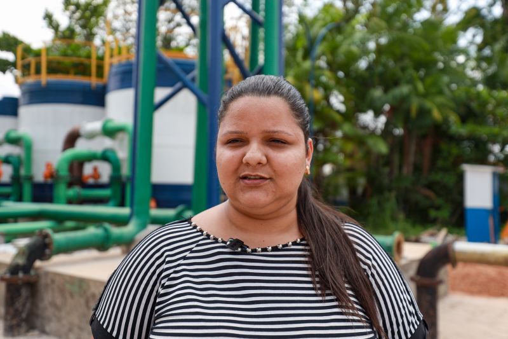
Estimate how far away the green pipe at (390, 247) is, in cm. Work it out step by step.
Endpoints: (374, 234), (398, 262)
Real size ≈ 31.7 cm
Size in the image = √((398 - 374)² + (262 - 234)²) = 37 px
Focal length ≈ 460 px
Depth = focal length · real size / size in the image = 460 · 31.7 / 37 = 394.1 cm
